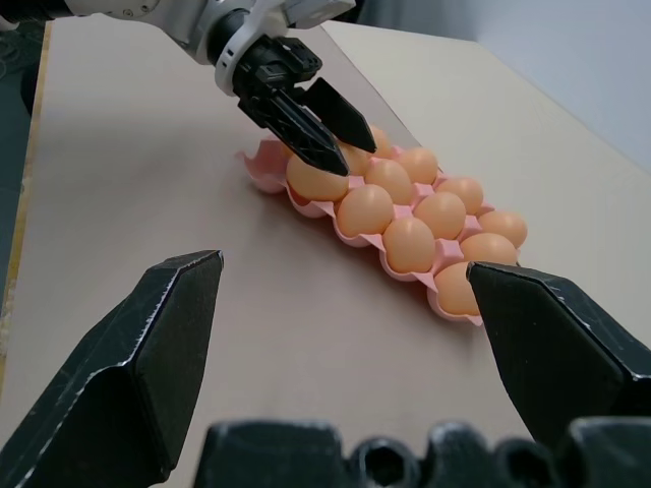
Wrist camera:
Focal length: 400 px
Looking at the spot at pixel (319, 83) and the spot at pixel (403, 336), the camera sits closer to the spot at pixel (403, 336).
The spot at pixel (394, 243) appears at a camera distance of 28 cm.
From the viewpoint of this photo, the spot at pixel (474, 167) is 47 cm away.
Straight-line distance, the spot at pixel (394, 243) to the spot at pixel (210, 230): 13 cm.
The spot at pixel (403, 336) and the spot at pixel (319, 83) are 20 cm apart.
